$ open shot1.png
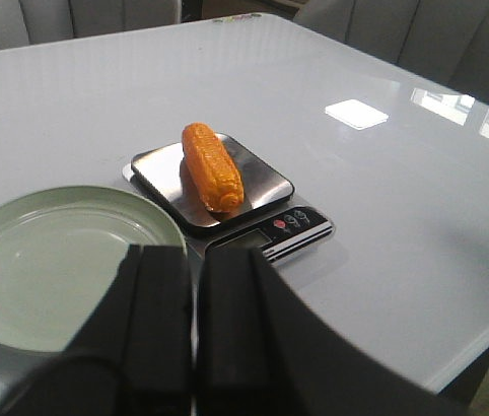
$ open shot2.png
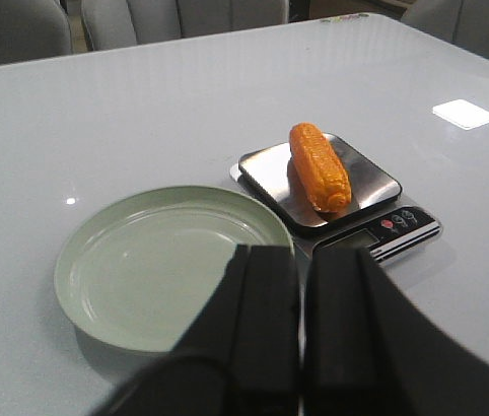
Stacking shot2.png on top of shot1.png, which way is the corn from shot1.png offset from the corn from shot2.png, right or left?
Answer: Left
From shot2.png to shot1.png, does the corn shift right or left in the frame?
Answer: Left
